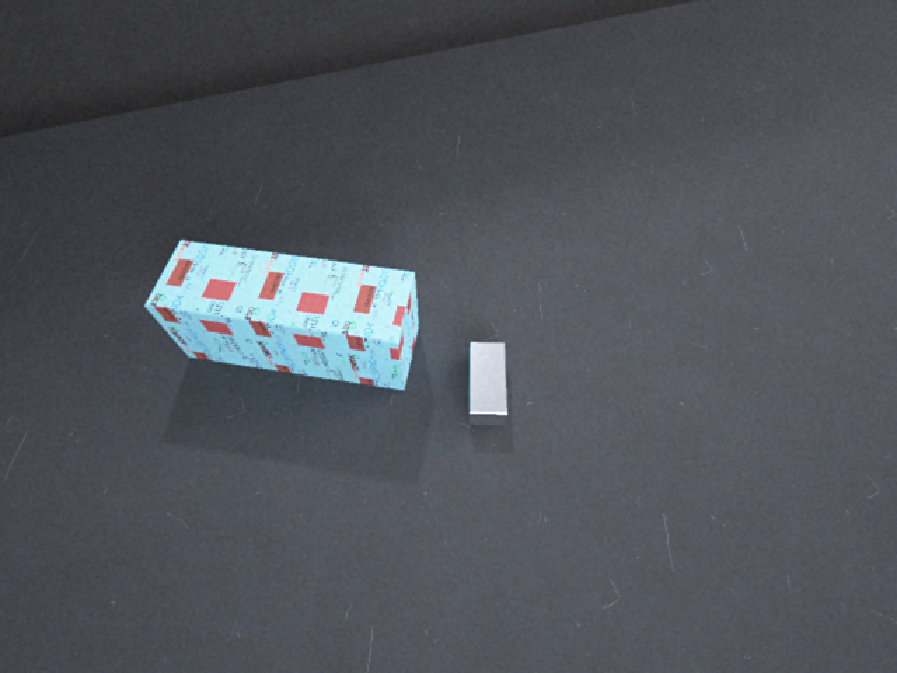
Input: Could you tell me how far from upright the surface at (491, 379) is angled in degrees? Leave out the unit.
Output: 90
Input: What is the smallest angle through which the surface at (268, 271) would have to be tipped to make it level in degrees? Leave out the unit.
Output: 0
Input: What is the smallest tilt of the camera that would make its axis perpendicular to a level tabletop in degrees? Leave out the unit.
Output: 31
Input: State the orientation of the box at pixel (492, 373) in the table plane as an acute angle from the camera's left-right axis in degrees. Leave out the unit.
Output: 89
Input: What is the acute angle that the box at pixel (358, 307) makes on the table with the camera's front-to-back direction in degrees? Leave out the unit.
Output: 82
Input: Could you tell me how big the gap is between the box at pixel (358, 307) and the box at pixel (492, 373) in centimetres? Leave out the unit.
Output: 4.0
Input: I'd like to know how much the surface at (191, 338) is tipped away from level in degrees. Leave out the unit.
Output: 90
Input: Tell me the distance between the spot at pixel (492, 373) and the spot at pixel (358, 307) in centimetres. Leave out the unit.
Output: 9.8
